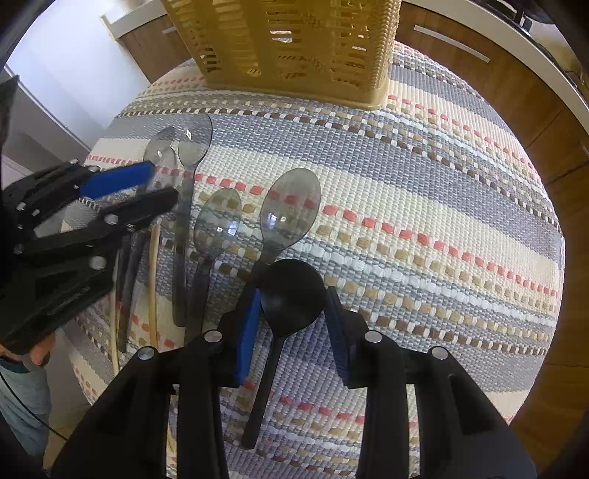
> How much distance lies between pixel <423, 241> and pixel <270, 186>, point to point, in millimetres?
They're about 108 millimetres apart.
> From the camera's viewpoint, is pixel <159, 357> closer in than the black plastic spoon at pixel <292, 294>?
Yes
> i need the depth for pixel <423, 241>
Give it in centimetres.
Approximately 13.0 centimetres.
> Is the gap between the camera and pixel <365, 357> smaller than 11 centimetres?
Yes
